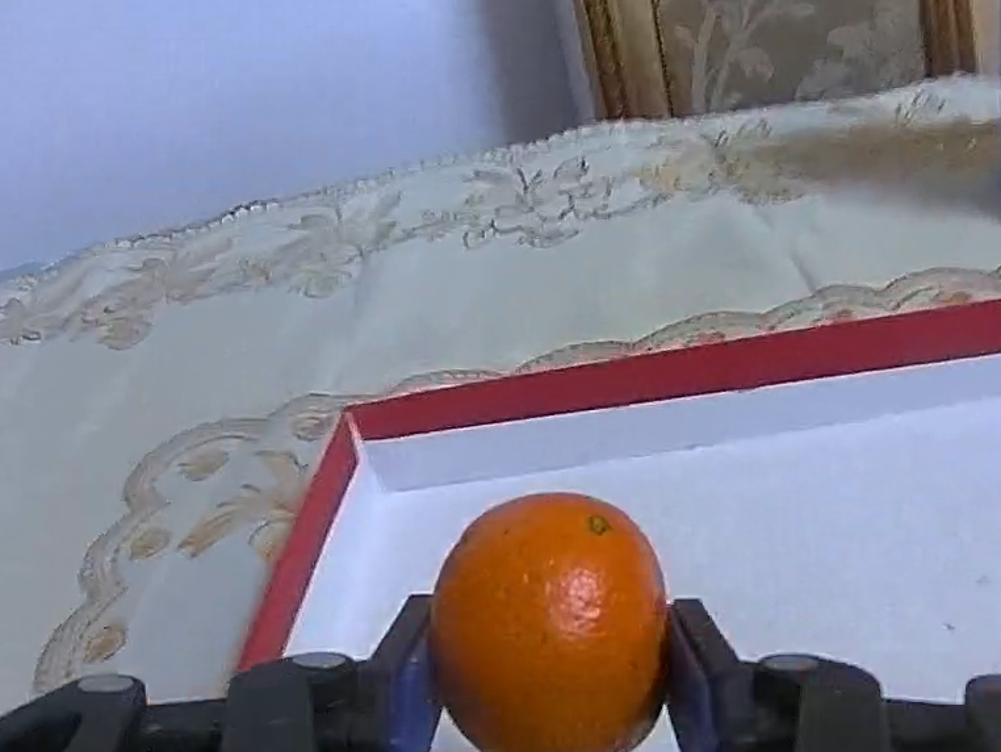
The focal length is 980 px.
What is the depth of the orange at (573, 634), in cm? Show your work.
Physical size ≈ 3.2 cm
Endpoints: (430, 634), (664, 634)
Size in the image = 664 - 430 = 234 px
Depth = focal length × physical size / size in the image = 980 × 3.2 / 234 = 13.4 cm
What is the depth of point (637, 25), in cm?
85.9
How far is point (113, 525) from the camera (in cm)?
35.3
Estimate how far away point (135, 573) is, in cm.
32.1
